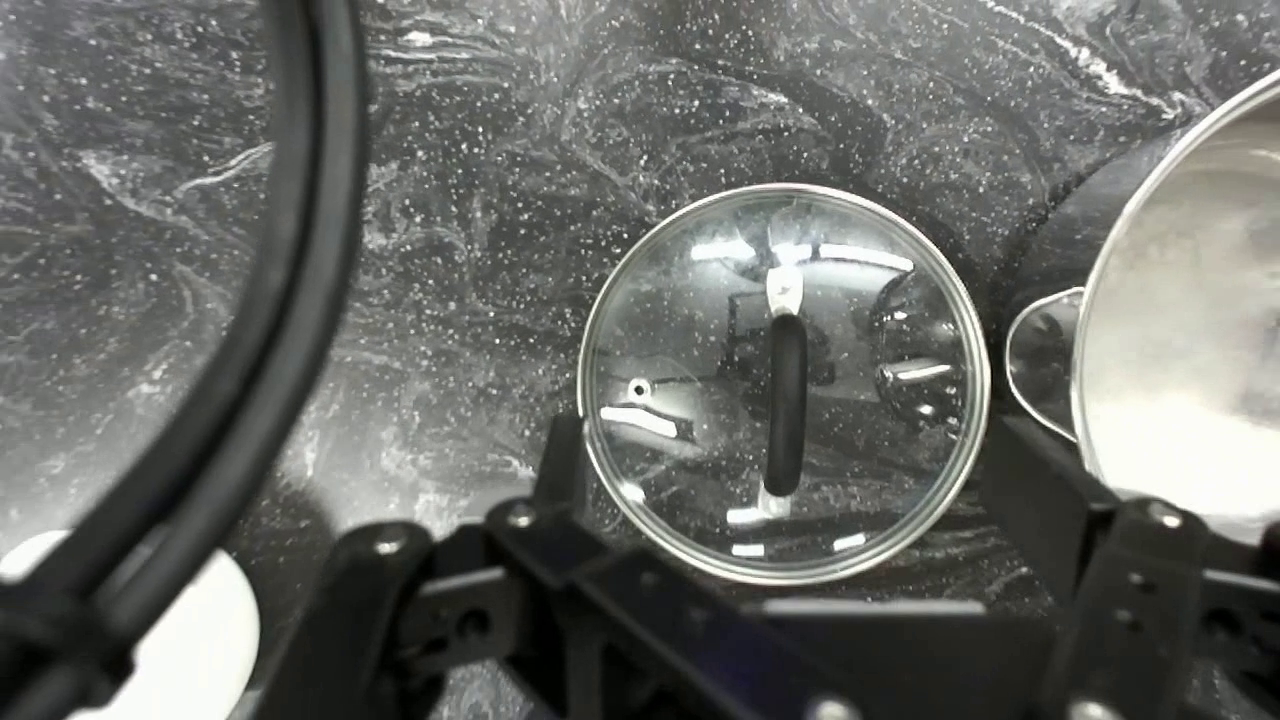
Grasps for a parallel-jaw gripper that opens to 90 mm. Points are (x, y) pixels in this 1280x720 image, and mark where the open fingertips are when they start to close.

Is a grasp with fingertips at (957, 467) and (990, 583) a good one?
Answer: No

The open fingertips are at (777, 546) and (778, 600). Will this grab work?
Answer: Yes

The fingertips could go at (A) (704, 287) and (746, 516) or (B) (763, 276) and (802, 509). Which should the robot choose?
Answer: B

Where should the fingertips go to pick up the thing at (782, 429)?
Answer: [[739, 392], [828, 397]]

